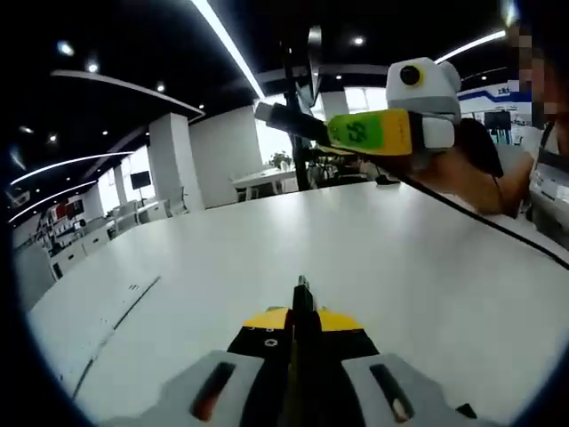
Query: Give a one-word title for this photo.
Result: Workspace
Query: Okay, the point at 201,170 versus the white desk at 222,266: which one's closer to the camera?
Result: the white desk at 222,266
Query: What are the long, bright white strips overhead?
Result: Ceiling lights
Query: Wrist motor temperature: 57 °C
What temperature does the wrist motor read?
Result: 57 °C
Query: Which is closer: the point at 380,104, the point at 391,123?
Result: the point at 391,123
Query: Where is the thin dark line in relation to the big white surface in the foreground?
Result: The thin dark line is on the left side of the white surface.
